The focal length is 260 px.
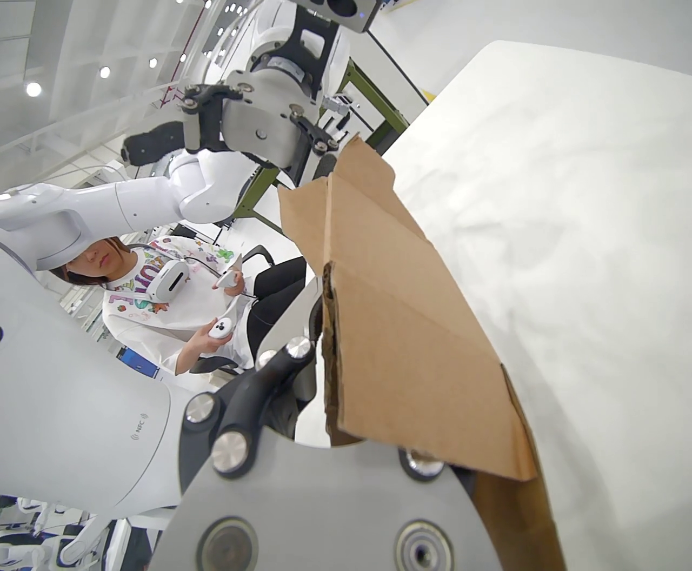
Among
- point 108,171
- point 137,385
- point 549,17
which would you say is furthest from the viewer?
point 108,171

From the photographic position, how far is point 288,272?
2.875ft

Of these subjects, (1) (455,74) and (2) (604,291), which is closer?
(2) (604,291)

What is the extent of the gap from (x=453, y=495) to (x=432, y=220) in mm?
354

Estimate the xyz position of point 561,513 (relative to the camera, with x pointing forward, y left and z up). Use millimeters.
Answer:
(141, -137, -153)

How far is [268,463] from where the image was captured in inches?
2.21

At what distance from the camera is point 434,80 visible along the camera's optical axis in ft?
5.201

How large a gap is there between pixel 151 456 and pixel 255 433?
1.587 feet

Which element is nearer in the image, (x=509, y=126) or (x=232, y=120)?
(x=232, y=120)

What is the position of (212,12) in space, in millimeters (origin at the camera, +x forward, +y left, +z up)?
(4338, 2409, 4758)

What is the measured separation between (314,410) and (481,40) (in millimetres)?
1997

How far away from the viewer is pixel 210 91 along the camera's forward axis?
0.529 feet

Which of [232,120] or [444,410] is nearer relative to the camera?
[444,410]

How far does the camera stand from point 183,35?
4502 mm

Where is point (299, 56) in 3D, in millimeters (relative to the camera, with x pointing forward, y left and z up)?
(205, 36, 177)

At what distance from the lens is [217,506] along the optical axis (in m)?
0.049

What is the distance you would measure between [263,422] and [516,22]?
198.9 centimetres

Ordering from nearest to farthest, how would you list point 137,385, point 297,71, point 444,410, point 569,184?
point 444,410 < point 297,71 < point 569,184 < point 137,385

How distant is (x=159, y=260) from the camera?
809 millimetres

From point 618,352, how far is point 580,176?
163 millimetres

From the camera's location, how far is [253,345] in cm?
84.4

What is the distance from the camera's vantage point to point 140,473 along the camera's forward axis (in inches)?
14.00

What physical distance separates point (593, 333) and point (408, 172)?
37.6cm
